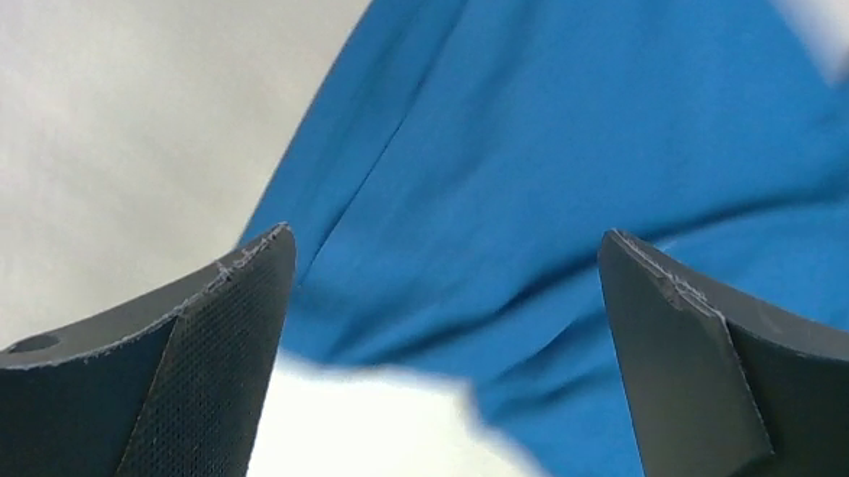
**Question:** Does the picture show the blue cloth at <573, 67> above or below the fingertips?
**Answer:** The blue cloth at <573, 67> appears above the fingertips in the picture.

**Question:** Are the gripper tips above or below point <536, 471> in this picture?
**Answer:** In the picture, the gripper tips are above point <536, 471>.

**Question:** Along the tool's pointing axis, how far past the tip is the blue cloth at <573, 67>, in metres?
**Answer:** Around 0.189 metres to go.

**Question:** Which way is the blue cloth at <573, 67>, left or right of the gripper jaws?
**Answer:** right

